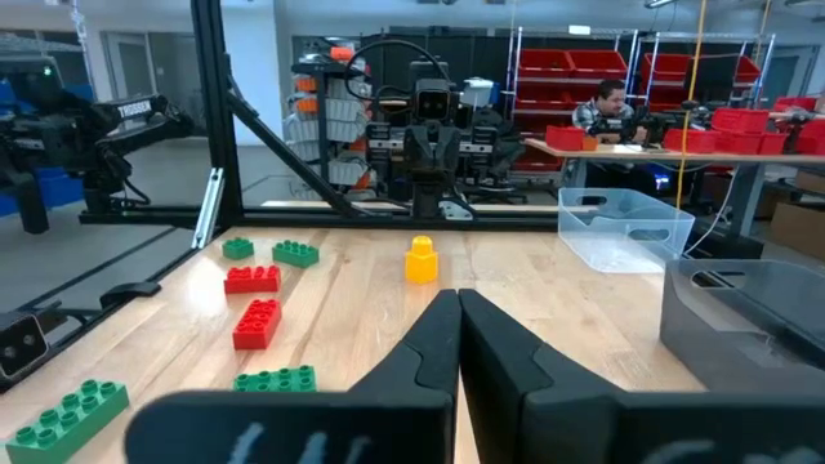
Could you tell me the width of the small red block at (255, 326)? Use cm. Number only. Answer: 3.4
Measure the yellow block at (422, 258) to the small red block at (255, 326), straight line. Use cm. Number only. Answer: 22.2
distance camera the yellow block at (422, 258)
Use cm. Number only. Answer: 54.3
